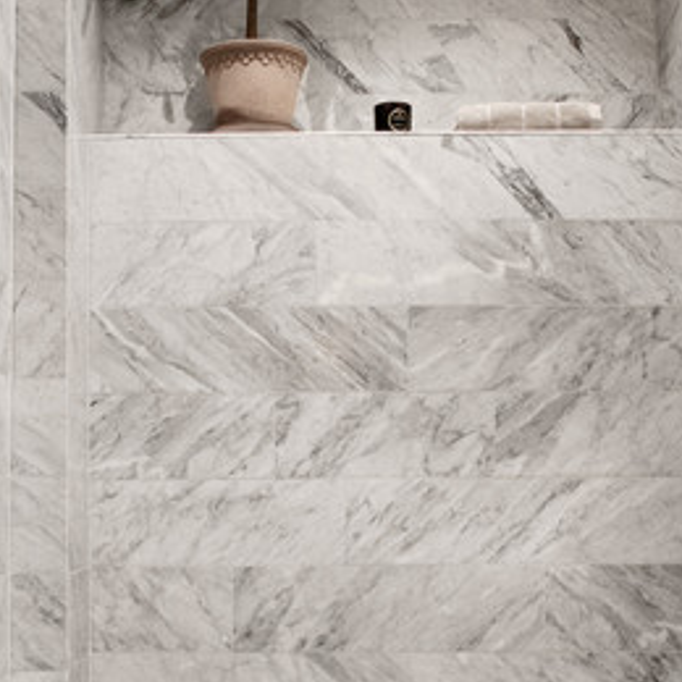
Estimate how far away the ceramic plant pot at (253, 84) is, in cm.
316.0
